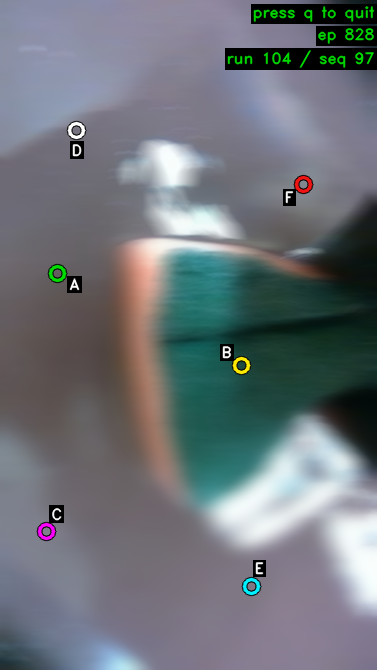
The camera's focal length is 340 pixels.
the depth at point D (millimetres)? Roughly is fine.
Its depth is about 80 mm.

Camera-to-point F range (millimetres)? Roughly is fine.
It's about 99 mm away.

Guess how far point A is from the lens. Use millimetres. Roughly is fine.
76 mm from the camera.

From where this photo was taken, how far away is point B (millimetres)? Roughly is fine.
It's about 65 mm away.

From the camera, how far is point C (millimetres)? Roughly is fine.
77 mm or so.

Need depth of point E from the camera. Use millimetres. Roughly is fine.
Maybe 87 mm.

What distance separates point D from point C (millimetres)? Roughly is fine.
approx 93 mm

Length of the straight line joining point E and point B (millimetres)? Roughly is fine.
About 64 mm.

